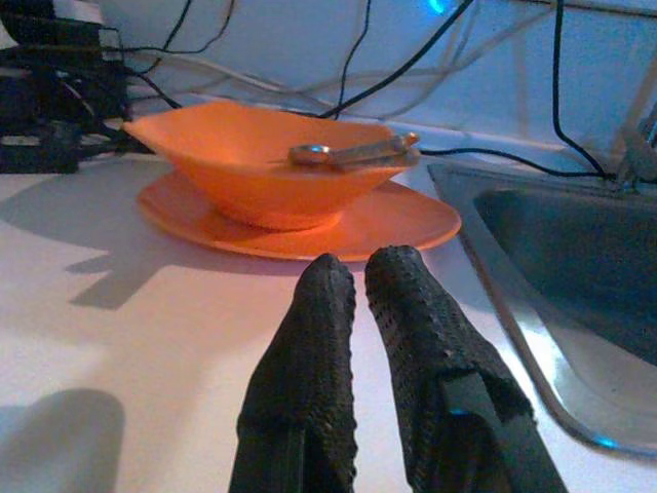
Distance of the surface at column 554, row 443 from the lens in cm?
15.5
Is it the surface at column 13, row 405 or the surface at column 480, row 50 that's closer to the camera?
surface at column 13, row 405
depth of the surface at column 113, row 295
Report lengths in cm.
20.4
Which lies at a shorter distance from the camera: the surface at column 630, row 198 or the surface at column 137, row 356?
surface at column 137, row 356
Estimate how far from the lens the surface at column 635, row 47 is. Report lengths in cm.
49.1
